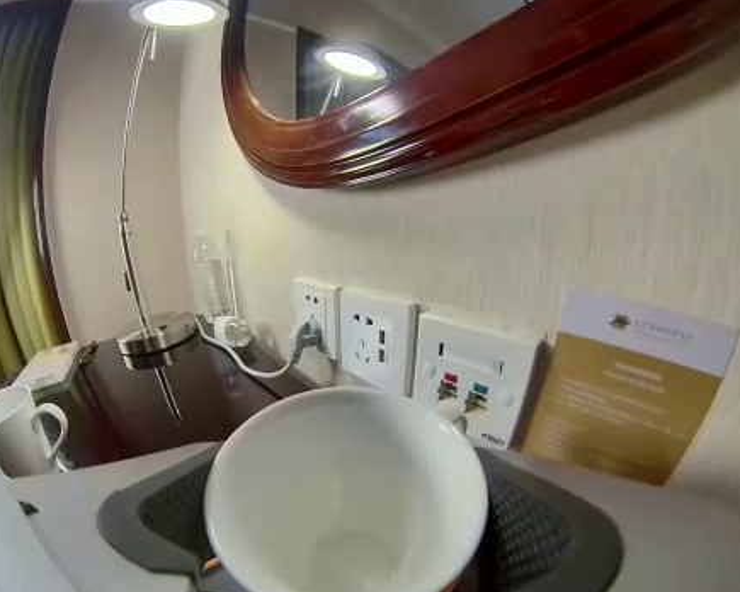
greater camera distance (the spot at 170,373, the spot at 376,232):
the spot at 170,373
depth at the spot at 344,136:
193 mm
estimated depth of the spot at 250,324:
497 mm
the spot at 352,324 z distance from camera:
252 mm
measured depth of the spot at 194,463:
58 mm
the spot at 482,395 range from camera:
165 mm
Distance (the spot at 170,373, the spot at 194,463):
394 mm
